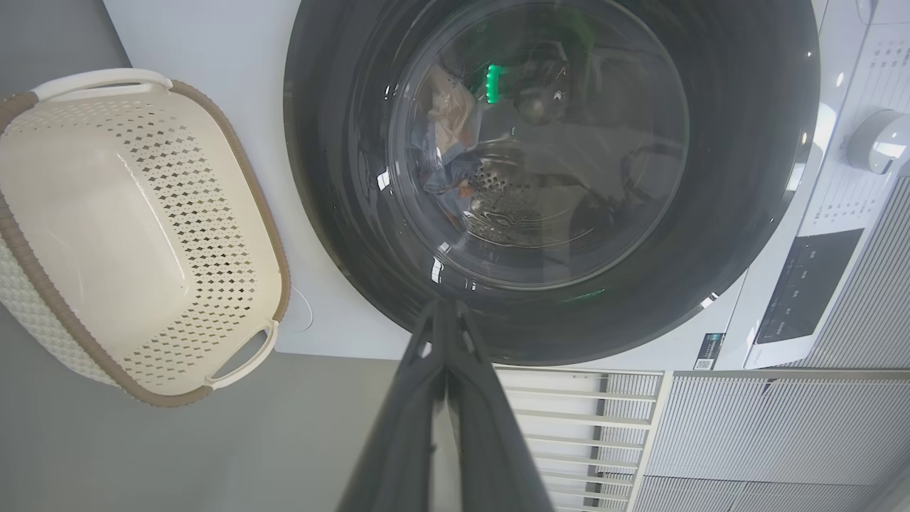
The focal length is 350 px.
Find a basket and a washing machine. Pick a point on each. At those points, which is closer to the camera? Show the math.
Basket: at (146, 281), depth ≈ 40.7 cm
Washing machine: at (583, 164), depth ≈ 35.6 cm
Depths: 35.6 < 40.7
Closer: washing machine
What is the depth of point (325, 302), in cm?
49.1
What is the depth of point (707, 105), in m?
0.28
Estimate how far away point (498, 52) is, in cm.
32.1
